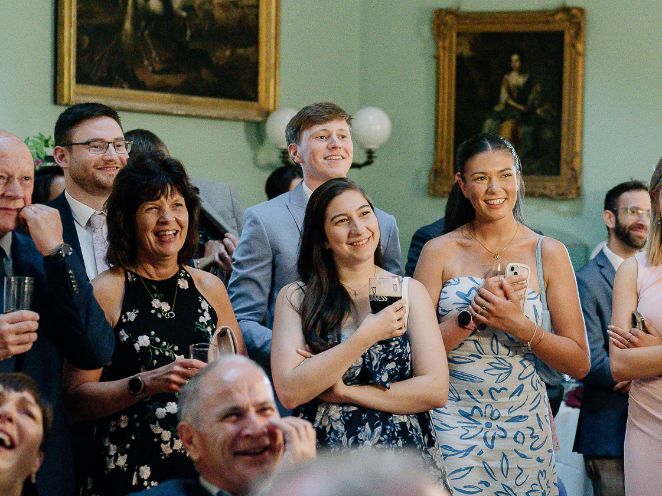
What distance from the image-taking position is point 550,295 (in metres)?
3.59

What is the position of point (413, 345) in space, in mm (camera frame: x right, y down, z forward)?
(261, 311, 3244)

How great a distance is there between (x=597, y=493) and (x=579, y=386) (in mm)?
1003

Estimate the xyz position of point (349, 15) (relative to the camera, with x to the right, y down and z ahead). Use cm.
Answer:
(17, -211, 923)

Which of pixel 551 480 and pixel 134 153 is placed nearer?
pixel 551 480

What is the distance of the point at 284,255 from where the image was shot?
3974 mm

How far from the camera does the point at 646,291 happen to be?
3.53m

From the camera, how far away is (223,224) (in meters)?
5.72

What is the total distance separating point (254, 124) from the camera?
27.8 ft

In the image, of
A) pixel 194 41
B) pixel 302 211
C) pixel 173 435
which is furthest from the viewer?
pixel 194 41

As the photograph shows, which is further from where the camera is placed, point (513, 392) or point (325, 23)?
point (325, 23)

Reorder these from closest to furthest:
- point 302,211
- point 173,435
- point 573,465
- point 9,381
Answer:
point 9,381 < point 173,435 < point 302,211 < point 573,465

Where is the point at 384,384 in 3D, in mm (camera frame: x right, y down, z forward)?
(165, 422, 3165)

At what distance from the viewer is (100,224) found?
4.06 m

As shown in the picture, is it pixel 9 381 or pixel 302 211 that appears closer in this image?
pixel 9 381

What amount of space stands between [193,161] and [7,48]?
5.71 feet

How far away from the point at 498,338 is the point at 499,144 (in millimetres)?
693

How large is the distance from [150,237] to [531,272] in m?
1.33

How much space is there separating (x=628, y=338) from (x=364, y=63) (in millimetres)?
6278

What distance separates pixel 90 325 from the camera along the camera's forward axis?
2.94 metres

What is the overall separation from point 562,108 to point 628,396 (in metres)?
4.55

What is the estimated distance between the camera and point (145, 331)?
321 centimetres

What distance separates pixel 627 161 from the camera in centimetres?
819
